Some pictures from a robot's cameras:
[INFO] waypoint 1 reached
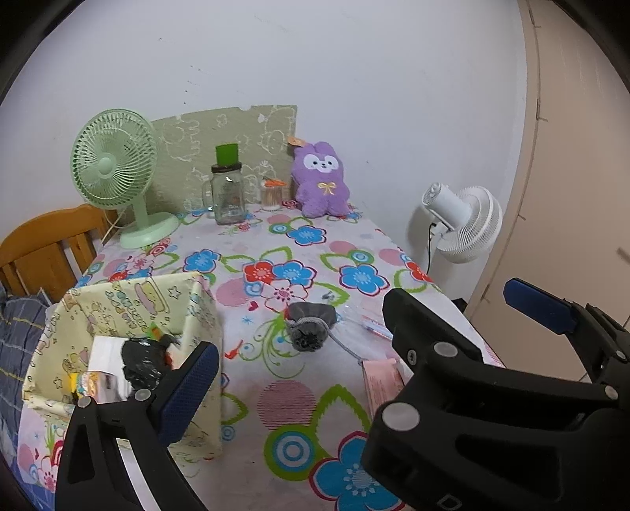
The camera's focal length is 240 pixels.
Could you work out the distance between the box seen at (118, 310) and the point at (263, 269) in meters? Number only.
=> 0.242
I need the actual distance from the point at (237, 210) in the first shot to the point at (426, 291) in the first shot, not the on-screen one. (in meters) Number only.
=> 0.434
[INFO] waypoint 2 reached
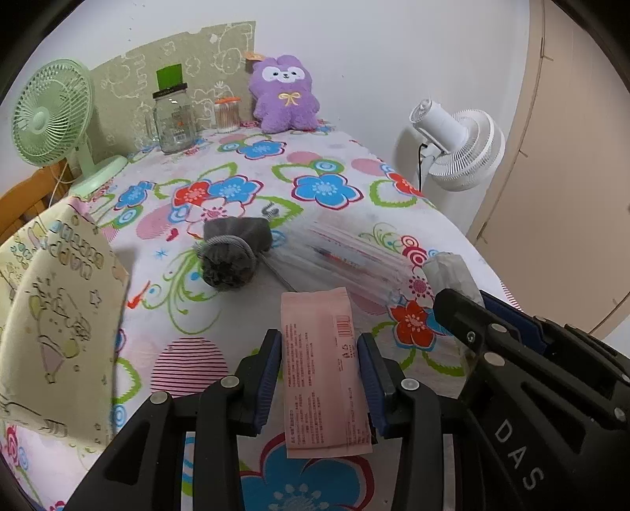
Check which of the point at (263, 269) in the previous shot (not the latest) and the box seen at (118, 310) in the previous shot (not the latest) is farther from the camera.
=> point at (263, 269) in the previous shot (not the latest)
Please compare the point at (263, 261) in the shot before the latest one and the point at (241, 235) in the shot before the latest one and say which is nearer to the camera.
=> point at (263, 261) in the shot before the latest one
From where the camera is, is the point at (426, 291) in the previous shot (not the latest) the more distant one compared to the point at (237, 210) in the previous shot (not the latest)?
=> no
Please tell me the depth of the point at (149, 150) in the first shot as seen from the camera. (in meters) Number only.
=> 0.338
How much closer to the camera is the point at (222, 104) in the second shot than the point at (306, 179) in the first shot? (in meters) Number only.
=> 0.181
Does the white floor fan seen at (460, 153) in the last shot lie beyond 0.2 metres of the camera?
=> yes
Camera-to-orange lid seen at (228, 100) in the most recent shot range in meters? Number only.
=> 0.379
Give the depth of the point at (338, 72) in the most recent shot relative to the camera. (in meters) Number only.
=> 0.464
